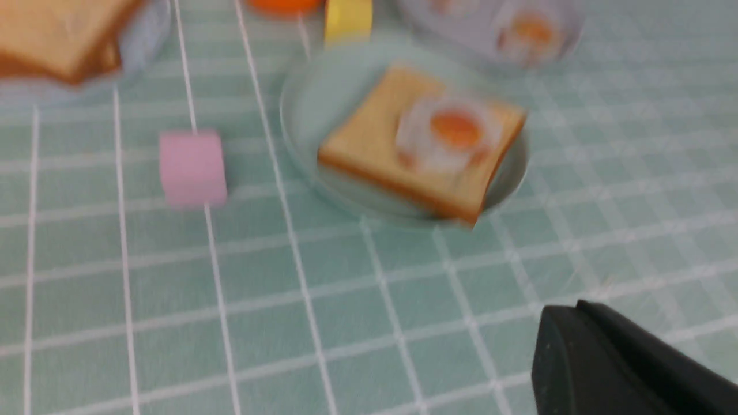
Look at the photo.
Operator: Please tell me the depth of pixel (629, 190) as seen from the camera. Roughly is fine.
Robot: 393 millimetres
Operator: Compare the depth of pixel (236, 173) and pixel (317, 365); which is closer to the camera?
Robot: pixel (317, 365)
Operator: Estimate the distance from the camera to pixel (350, 174). Roughly is fine.
Robot: 338 millimetres
Operator: How far is pixel (573, 90) from me, looking through this camera? Roughly is fine.
Robot: 446 millimetres
Operator: distance camera pixel (94, 217)
Roughly is fine.
Robot: 299 millimetres
